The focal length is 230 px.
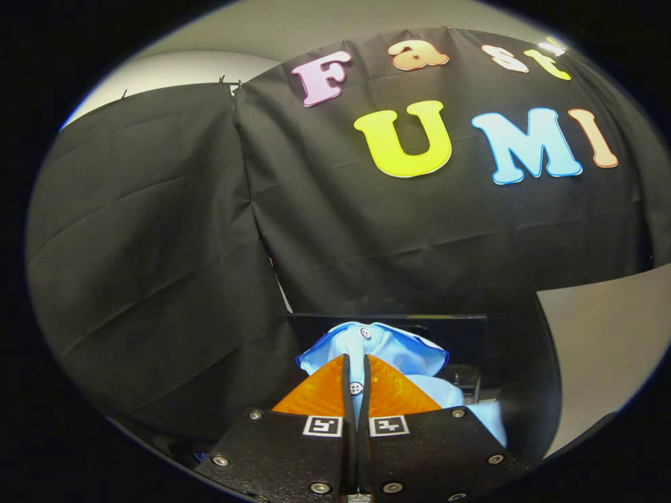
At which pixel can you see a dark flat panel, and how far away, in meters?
(453, 335), 0.287 meters

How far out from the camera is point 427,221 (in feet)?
2.442

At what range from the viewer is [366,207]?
0.798 m

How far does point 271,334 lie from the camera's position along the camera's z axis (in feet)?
2.697

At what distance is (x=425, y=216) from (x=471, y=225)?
16.9cm

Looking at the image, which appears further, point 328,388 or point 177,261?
point 177,261

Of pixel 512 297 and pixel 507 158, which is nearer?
pixel 507 158

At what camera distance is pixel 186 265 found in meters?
0.660

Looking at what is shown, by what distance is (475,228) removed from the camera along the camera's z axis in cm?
68.0

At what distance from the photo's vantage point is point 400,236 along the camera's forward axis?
2.586 ft

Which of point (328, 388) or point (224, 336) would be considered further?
point (224, 336)

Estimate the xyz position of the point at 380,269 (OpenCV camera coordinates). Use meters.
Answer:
(0.167, 0.076, 0.841)

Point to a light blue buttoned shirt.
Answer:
(390, 349)

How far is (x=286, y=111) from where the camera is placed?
0.766 m

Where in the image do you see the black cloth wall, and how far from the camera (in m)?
[174,265], 0.627 m

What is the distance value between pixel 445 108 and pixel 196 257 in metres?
1.051

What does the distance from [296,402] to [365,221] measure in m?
0.768

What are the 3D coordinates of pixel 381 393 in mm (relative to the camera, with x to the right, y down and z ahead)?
(20, 78, 87)

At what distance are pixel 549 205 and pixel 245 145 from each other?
1.203 meters

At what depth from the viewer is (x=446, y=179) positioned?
680mm
